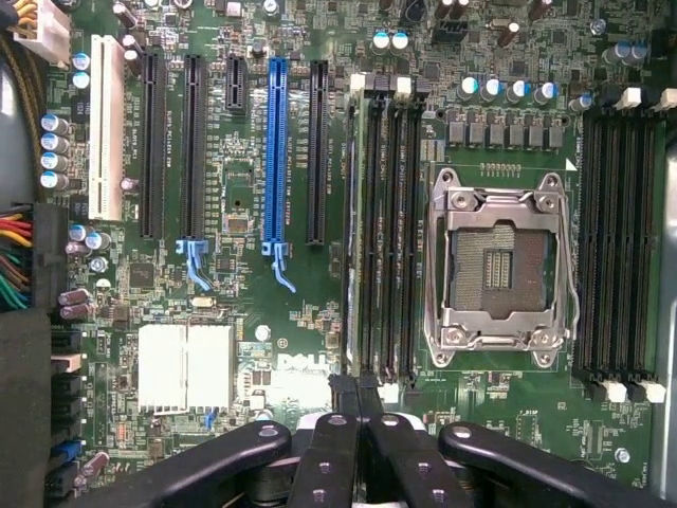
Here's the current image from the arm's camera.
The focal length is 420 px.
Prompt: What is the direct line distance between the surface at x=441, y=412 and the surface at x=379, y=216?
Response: 10.8 cm

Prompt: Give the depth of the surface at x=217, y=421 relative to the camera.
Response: 21.4 cm

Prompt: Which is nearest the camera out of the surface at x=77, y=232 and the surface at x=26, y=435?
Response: The surface at x=26, y=435

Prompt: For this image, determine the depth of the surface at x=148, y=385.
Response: 20.1 cm

